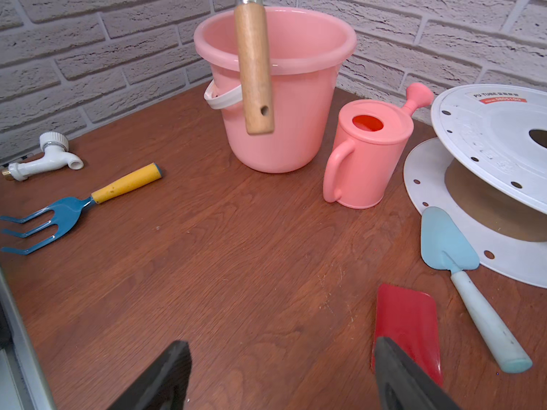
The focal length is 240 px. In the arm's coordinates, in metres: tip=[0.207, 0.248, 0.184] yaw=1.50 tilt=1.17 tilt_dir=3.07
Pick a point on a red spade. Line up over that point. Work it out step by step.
Red spade: pixel (406, 313)
Spot straight below the gripper: (285, 403)
Offset right in the picture: about 0.134 m
Offset up in the picture: about 0.076 m
Picture right, in the arm's axes = (cos(yaw), sin(yaw)) = (cos(1.50), sin(1.50)) = (0.071, 0.997)
Picture up, in the arm's axes = (-sin(yaw), cos(yaw)) = (-0.997, 0.071)
Move = offset right * picture right + offset up * picture up = 0.134 * (0.071, 0.997) + 0.076 * (-0.997, 0.071) = (-0.066, 0.139) m
Goal = tip + move = (0.207, 0.248) + (-0.066, 0.139) = (0.141, 0.387) m
Distance to move = sqrt((-0.066)^2 + 0.139^2) = 0.154 m
Lined up before moving (within 0.02 m)? 0.154 >= 0.02, so no
